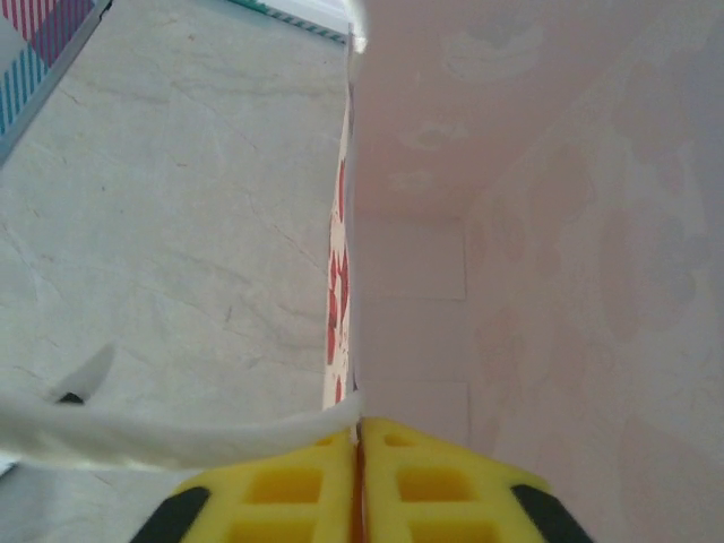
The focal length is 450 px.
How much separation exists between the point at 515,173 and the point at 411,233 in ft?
0.323

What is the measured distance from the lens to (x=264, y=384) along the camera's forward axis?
13.02 inches

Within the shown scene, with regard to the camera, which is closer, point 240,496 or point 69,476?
point 240,496

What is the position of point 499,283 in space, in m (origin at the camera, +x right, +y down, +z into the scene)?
(0.103, 0.007, 0.317)

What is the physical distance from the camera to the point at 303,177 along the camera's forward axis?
0.376 metres

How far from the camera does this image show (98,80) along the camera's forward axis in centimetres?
38.8

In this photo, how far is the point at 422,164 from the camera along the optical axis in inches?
11.80

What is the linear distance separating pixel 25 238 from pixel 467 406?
14.57 inches

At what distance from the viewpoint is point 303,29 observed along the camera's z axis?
418 millimetres

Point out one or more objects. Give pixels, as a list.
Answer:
- string handle [171, 437]

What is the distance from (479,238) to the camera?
1.139ft

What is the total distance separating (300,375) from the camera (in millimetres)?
334

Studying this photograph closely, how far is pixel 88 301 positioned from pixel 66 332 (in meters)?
0.027

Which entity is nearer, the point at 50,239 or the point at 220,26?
the point at 50,239

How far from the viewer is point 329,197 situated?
0.372 m

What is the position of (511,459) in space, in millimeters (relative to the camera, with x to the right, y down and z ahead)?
(106, 126, 298)

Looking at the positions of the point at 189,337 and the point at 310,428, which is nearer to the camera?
the point at 310,428

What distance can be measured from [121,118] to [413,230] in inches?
10.56
